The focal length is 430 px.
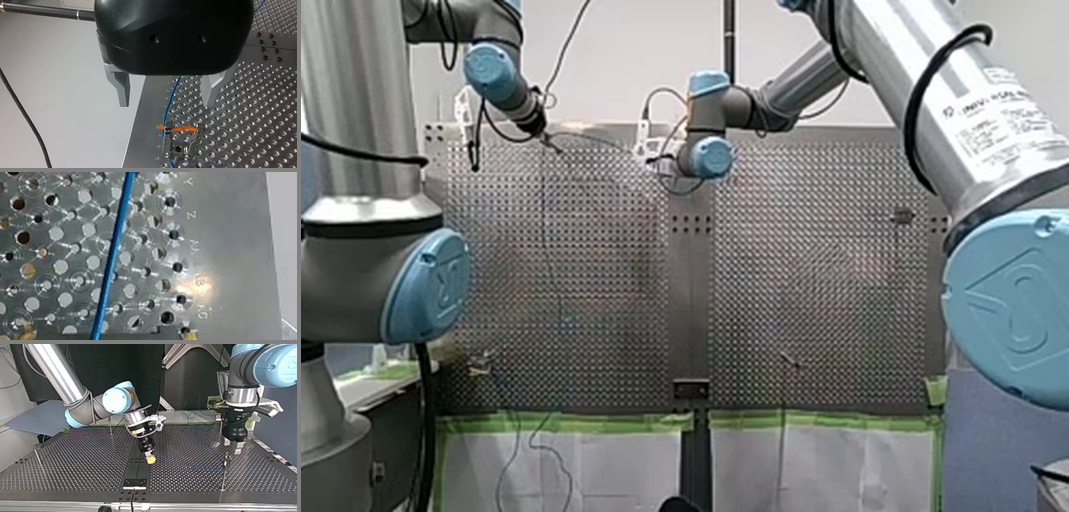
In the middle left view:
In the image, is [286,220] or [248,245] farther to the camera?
[286,220]

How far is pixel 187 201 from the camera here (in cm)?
27.3

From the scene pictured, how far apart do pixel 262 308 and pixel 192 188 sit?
0.09 meters

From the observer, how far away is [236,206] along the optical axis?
0.915 feet

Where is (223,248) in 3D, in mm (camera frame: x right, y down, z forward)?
(46, -5, 277)

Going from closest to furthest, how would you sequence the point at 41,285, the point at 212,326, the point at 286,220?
the point at 41,285, the point at 212,326, the point at 286,220

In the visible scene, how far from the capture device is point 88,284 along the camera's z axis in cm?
25.8

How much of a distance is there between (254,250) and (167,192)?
65 millimetres

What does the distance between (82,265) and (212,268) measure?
0.264 feet

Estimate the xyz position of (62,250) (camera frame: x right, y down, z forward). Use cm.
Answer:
(-5.1, -0.3, 25.6)

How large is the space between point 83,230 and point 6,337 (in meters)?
0.08

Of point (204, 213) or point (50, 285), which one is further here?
point (204, 213)

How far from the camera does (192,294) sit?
0.27 m

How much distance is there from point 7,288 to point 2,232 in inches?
1.31

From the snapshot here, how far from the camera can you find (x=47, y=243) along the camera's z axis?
0.25 meters

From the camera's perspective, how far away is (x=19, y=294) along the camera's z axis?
0.25 metres

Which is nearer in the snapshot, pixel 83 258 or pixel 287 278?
pixel 83 258

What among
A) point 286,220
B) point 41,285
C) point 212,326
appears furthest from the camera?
point 286,220

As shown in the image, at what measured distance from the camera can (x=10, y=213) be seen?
9.84 inches

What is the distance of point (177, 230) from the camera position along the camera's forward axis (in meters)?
0.27

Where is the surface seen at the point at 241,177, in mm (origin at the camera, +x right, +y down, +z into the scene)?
(56, -48, 280)

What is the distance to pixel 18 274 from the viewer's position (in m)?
0.25

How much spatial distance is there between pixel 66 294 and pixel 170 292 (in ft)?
0.21
